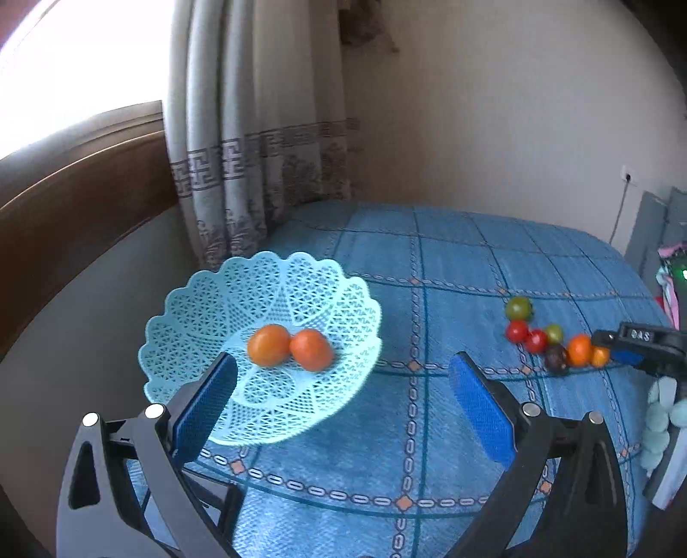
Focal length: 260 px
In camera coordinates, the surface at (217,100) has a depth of 22.7 cm.
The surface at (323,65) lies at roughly 53.7 cm from the camera.
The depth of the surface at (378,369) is 23.3 cm.
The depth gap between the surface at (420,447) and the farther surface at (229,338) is 9.1 cm.
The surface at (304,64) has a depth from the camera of 43.2 cm.
